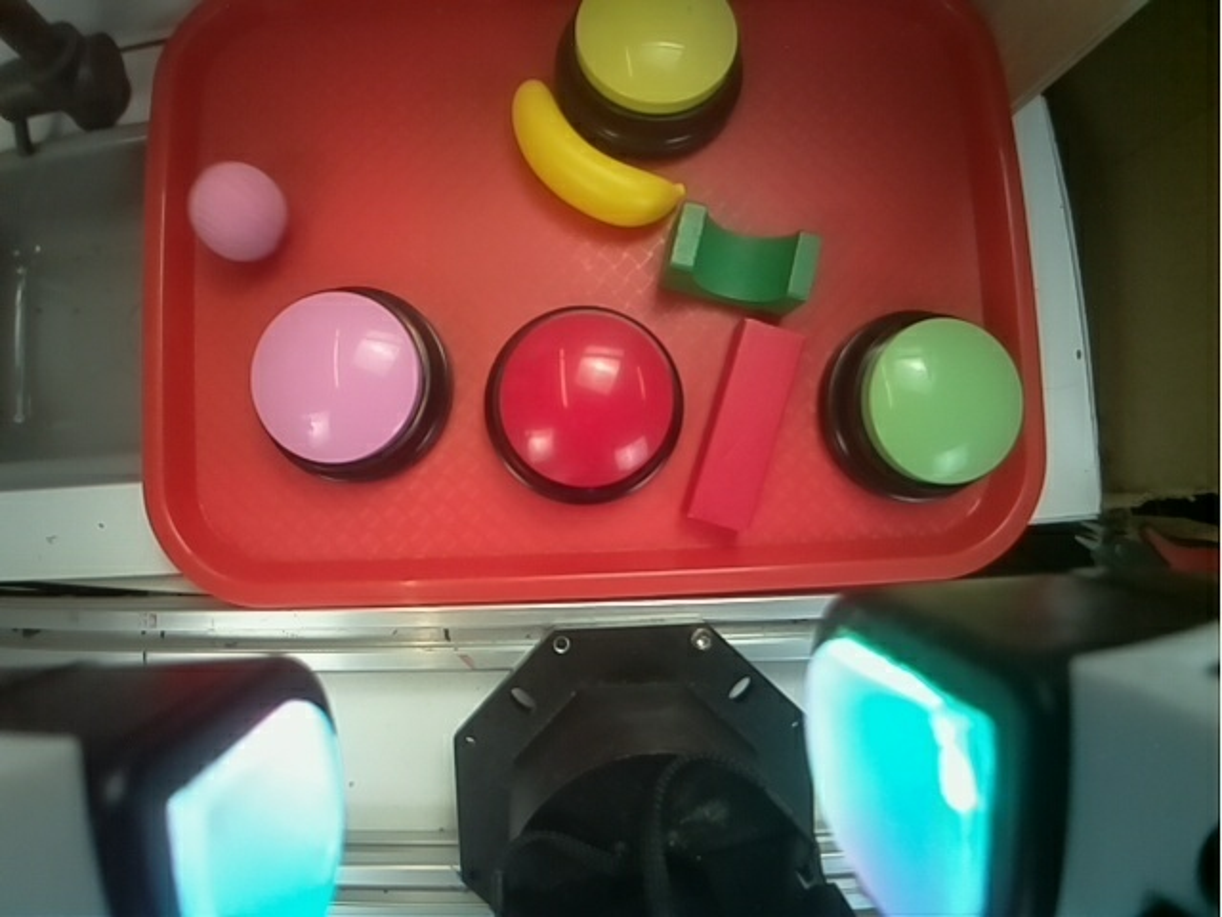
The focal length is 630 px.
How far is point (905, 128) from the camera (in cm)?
30.3
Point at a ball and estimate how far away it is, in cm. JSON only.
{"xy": [241, 213], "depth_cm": 26.3}
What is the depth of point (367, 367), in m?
0.260
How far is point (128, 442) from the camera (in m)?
0.307
